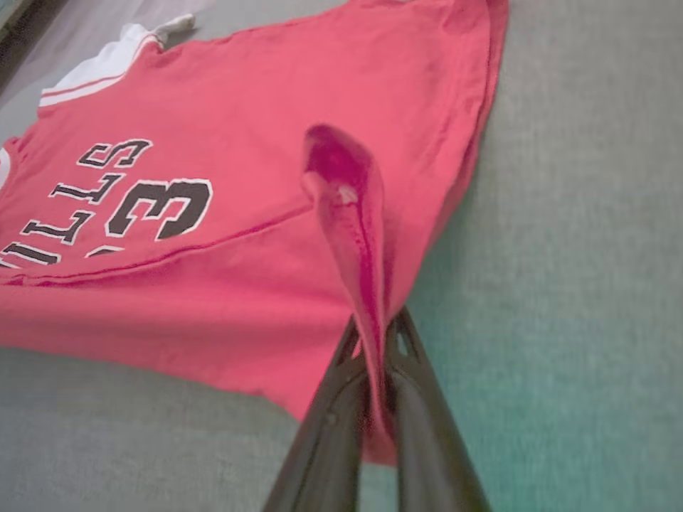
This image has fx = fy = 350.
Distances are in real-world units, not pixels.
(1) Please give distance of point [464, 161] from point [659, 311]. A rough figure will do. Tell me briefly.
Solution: The distance separating point [464, 161] and point [659, 311] is roughly 0.09 m.
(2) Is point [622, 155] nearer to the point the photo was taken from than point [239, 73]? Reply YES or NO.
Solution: YES
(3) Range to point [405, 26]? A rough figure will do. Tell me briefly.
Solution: Point [405, 26] lies at roughly 0.21 m from the camera.
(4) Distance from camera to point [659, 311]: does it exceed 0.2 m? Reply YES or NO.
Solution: NO
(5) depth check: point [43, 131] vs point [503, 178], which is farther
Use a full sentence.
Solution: Of point [43, 131] and point [503, 178], the one farther from the camera is point [43, 131].
